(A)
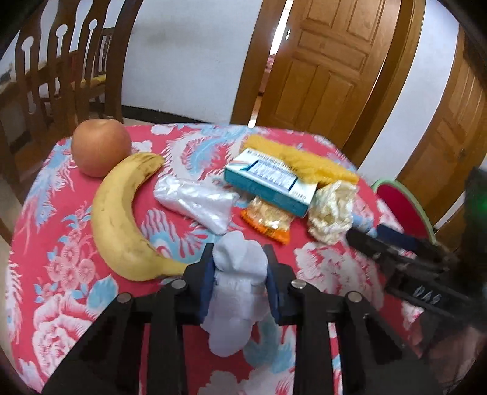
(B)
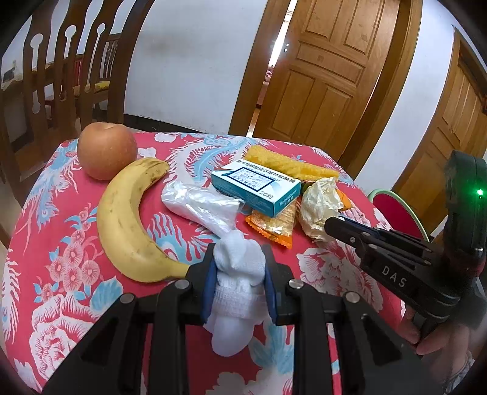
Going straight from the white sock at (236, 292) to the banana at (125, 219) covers 94 mm.
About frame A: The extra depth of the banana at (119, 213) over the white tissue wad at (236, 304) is 32 mm.
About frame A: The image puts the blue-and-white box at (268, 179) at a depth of 174 mm.
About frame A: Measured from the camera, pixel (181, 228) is 157 mm away.
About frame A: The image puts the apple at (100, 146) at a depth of 143 mm.
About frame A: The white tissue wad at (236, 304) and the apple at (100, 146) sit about 184 mm from each other.
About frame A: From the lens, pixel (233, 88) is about 1049 mm away.
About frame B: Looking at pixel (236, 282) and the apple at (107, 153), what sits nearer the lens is pixel (236, 282).
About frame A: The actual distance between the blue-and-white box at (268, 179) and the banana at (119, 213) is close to 132 mm.
